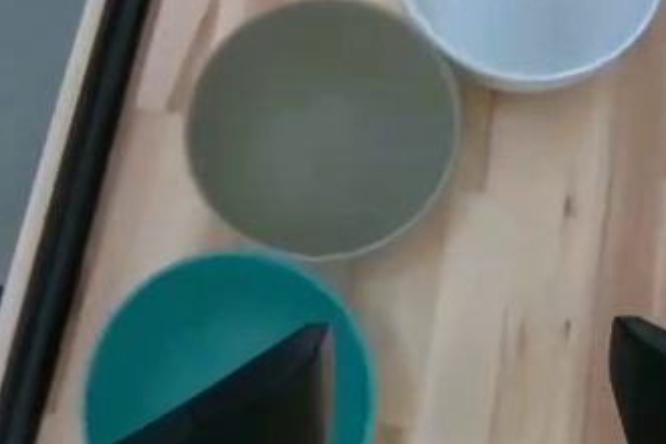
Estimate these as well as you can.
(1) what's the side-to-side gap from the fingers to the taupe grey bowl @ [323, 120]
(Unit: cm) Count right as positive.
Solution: -6.2
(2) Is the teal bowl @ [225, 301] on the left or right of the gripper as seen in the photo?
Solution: left
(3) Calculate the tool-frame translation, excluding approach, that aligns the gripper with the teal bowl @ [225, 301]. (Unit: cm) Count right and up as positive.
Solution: [-11.5, -10.7]
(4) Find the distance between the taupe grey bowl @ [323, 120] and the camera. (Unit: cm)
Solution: 39.9
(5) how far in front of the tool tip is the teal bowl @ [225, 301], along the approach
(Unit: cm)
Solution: 23.9
